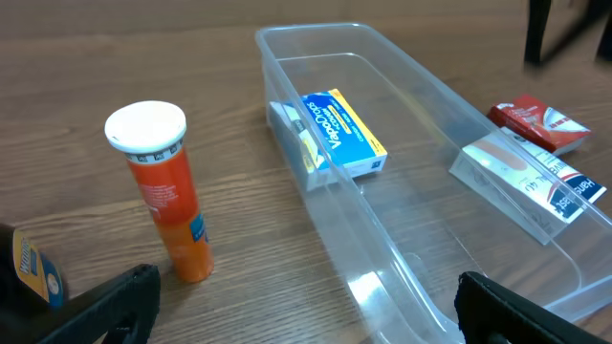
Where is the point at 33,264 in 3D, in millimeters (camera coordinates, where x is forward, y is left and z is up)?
(179, 159, -53)

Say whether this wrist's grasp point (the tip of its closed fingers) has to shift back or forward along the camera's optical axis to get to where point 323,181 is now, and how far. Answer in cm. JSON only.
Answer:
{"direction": "forward", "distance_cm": 12.8}

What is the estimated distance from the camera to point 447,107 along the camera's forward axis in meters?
0.278

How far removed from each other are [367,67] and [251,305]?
0.281 metres

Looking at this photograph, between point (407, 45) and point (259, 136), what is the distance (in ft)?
1.199

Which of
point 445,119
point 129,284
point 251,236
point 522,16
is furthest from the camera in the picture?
point 522,16

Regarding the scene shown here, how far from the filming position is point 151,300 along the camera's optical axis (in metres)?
0.091

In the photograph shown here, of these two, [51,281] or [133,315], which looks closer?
[133,315]

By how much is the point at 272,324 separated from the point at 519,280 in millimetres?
199

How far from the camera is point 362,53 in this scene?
1.150 ft

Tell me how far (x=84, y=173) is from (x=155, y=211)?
0.586 feet

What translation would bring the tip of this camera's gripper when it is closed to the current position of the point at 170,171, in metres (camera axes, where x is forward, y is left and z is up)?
(0.051, 0.063, 0.034)

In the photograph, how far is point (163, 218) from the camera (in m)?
0.170

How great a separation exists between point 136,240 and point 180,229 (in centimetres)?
9.3

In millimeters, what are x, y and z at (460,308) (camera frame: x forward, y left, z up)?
(93, -46, -41)

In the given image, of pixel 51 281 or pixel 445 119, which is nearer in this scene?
pixel 51 281

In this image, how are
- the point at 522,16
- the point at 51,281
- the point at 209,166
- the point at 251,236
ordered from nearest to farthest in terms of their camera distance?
the point at 51,281 → the point at 251,236 → the point at 209,166 → the point at 522,16

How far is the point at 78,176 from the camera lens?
287 millimetres

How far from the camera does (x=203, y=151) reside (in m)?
0.323

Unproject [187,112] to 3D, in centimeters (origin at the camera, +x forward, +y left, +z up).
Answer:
(36.9, 14.2, 7.2)

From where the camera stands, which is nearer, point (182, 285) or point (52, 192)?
point (182, 285)

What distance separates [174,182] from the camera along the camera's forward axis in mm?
152

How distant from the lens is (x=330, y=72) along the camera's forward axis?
1.186ft

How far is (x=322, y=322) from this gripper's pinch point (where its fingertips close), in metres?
0.139

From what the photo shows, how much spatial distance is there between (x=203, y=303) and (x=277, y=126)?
180 millimetres

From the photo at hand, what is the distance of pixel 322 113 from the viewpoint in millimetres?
319

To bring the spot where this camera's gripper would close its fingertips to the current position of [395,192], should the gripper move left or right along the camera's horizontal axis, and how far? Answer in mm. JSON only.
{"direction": "right", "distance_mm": 87}
